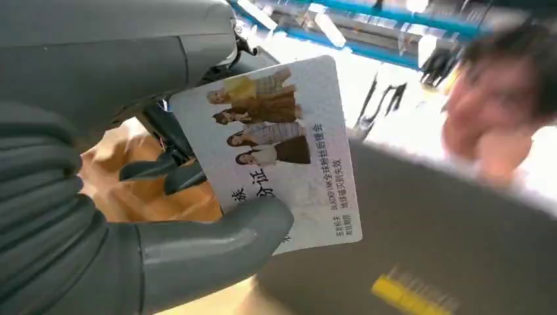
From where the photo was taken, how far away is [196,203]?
1.225 ft

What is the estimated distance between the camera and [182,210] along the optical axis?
38.7cm
